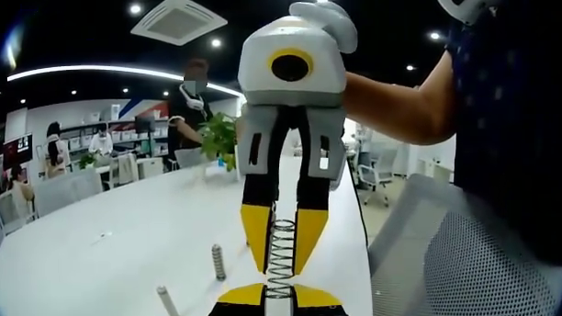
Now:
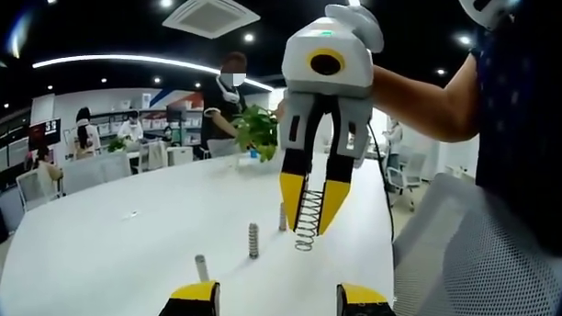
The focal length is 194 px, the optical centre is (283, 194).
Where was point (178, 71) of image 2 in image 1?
[146, 80]
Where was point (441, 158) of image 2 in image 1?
[412, 151]
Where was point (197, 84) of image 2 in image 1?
[165, 93]
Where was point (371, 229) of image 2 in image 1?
[344, 236]
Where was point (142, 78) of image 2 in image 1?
[111, 88]
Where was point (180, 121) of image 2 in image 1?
[149, 132]
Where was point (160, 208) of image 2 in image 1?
[127, 229]
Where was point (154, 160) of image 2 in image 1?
[124, 174]
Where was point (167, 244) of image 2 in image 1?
[135, 270]
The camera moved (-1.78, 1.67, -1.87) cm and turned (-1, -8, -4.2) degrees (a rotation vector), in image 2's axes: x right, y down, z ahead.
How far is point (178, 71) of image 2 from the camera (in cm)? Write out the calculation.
Same point in image 1: (146, 80)
Lens distortion: too large to triangulate
Estimated depth ≈ 376.3 cm
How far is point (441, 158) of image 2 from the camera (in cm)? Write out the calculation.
Same point in image 1: (412, 151)
Lens distortion: too large to triangulate
Estimated depth ≈ 345.7 cm
